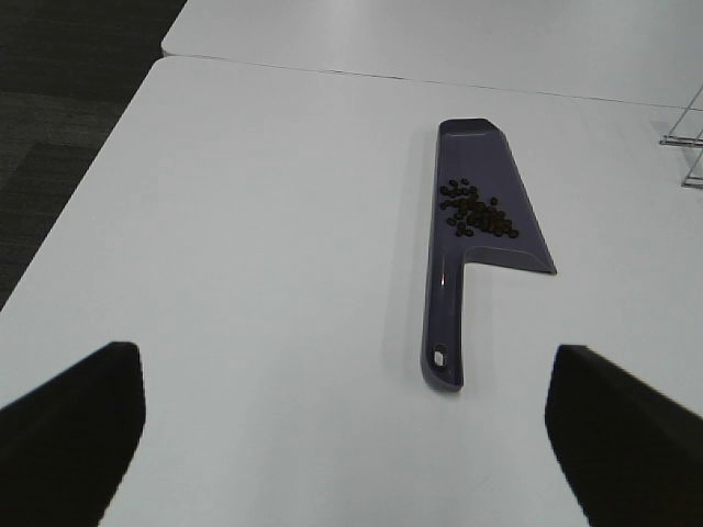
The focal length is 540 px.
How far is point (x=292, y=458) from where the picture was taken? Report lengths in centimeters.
35.6 centimetres
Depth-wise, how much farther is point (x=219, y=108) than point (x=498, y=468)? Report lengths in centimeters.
26.0 centimetres
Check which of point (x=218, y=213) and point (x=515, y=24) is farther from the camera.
Point (x=515, y=24)
